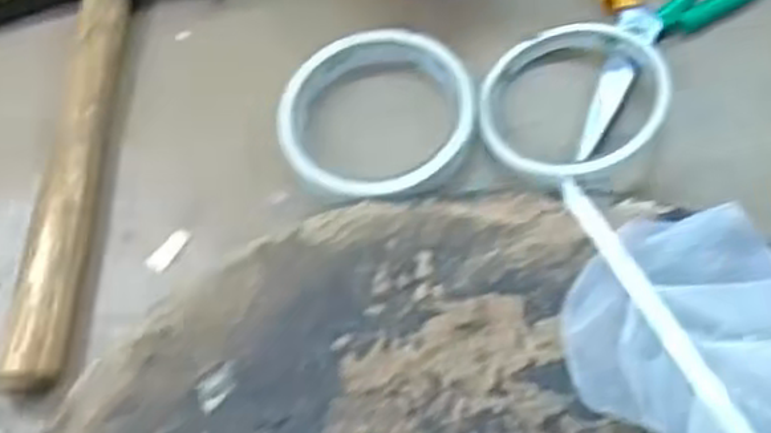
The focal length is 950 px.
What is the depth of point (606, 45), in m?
0.43
